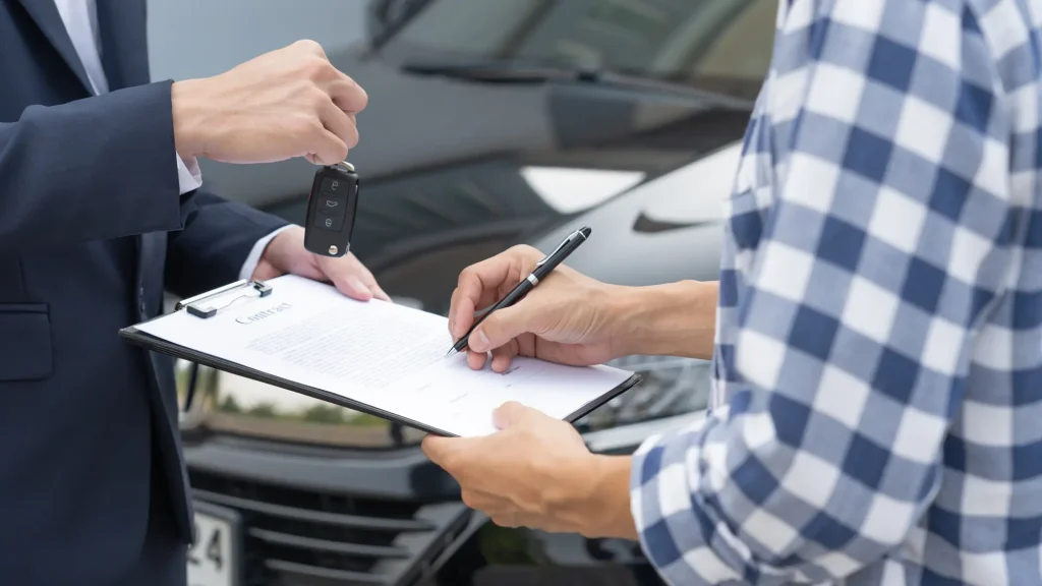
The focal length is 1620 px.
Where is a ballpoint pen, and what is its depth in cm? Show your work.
Location: (529, 281)
Endpoints: (446, 356), (589, 227)
Span in pixels = √((589 - 446)² + (356 - 227)²) = 193 px
Real span ≈ 12.7 cm
Depth = focal length · real span / span in pixels = 1620 · 12.7 / 193 = 106.6 cm
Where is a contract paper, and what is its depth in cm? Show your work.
Location: (379, 359)
Endpoints: (136, 326), (608, 392)
Span in pixels = √((608 - 136)² + (392 - 326)²) = 477 px
Real span ≈ 30.2 cm
Depth = focal length · real span / span in pixels = 1620 · 30.2 / 477 = 102.6 cm
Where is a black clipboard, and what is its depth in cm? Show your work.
Location: (235, 368)
Endpoints: (119, 331), (636, 385)
Span in pixels = √((636 - 119)² + (385 - 331)²) = 520 px
Real span ≈ 32.1 cm
Depth = focal length · real span / span in pixels = 1620 · 32.1 / 520 = 100.0 cm
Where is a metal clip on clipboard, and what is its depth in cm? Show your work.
Location: (214, 297)
Endpoints: (175, 308), (269, 285)
Span in pixels = √((269 - 175)² + (308 - 285)²) = 97 px
Real span ≈ 6.4 cm
Depth = focal length · real span / span in pixels = 1620 · 6.4 / 97 = 106.9 cm
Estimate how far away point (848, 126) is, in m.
0.74
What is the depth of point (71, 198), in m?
0.95
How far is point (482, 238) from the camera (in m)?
1.50
